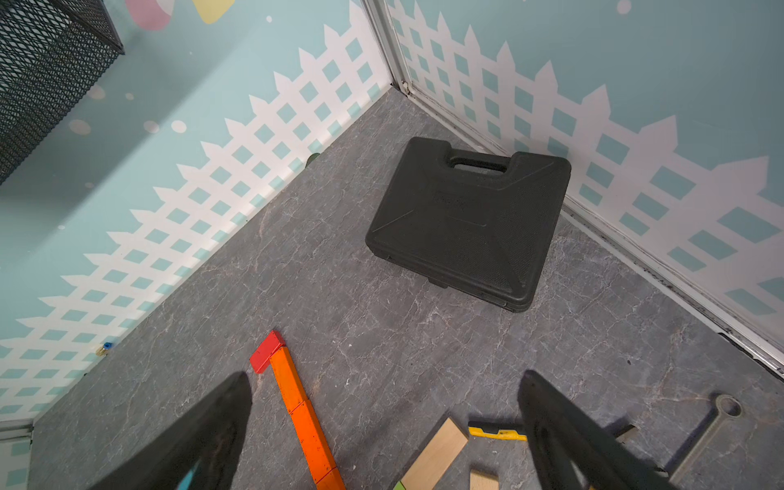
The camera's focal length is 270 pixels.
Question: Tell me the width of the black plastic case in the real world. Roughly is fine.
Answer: Looks like 23 cm.

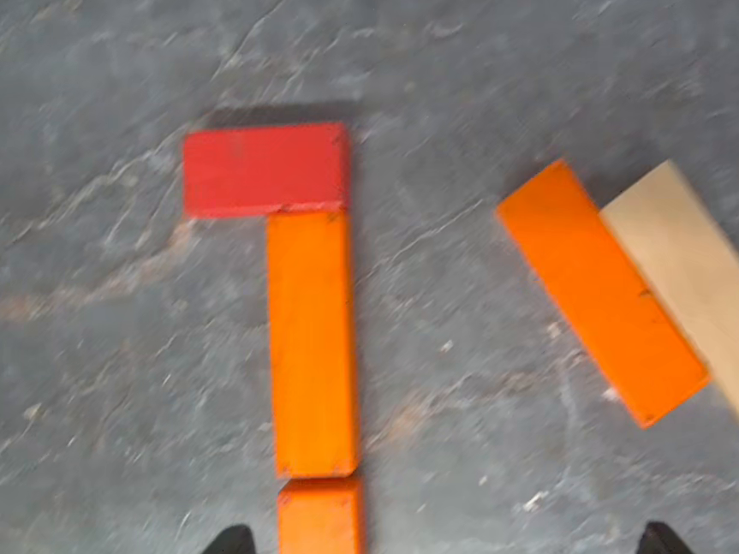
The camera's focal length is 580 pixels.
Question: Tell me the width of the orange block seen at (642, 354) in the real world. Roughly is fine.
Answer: Looks like 3 cm.

